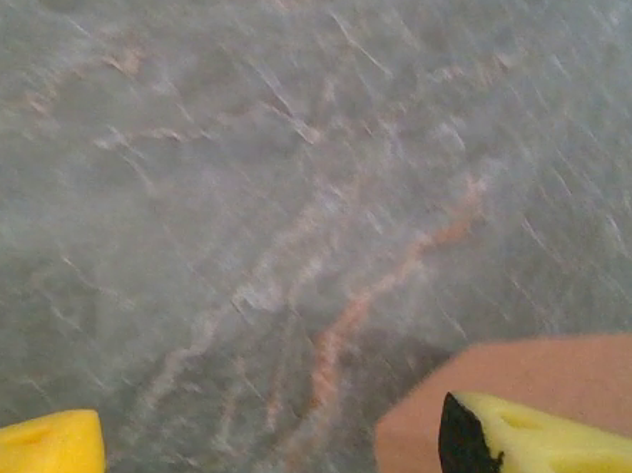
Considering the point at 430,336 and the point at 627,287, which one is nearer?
the point at 430,336

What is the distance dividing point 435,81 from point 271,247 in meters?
0.080

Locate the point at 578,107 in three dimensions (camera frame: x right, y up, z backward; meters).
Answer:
(0.095, 0.047, -0.212)

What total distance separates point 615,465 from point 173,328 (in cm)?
9.6

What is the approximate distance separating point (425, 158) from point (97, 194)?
99mm

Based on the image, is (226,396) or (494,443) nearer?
(494,443)

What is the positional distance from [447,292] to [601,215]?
0.250 ft

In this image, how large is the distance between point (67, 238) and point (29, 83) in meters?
0.038

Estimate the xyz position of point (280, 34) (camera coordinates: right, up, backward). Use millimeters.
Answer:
(-10, 58, -158)

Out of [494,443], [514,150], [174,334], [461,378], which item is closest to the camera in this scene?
[494,443]

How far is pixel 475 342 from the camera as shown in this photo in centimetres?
17.8

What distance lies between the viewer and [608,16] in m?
0.227

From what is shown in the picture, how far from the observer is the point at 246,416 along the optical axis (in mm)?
142

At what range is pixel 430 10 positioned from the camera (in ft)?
0.606

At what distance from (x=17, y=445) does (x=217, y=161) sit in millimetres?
88

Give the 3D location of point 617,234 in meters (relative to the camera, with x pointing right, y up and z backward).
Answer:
(0.108, 0.001, -0.213)

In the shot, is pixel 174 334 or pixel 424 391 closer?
pixel 174 334

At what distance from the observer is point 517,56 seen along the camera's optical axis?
0.658 feet

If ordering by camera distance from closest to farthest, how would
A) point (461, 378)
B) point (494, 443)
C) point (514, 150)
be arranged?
point (494, 443), point (461, 378), point (514, 150)

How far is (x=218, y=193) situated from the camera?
144mm

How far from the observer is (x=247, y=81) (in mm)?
151

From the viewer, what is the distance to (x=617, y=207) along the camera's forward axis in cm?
21.5

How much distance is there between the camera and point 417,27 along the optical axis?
0.181 metres
